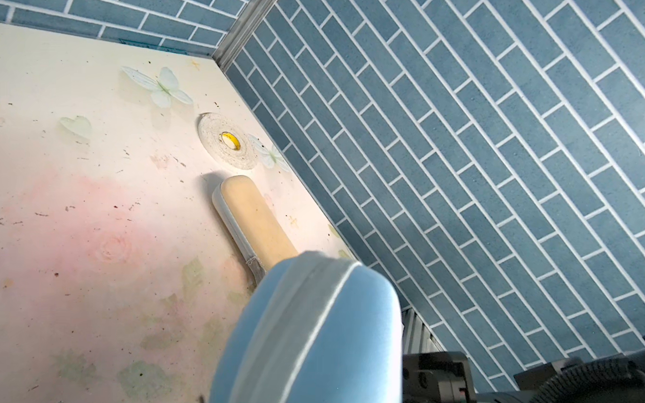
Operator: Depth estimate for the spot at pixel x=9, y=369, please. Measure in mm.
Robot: 226 mm
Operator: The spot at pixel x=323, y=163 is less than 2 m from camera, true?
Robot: yes
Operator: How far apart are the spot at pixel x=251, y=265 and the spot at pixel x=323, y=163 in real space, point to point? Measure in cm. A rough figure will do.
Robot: 37 cm
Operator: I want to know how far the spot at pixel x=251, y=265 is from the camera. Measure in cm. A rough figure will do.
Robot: 44 cm
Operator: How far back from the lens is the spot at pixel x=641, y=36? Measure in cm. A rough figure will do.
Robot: 52 cm
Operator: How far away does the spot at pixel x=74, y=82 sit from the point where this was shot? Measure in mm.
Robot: 395 mm
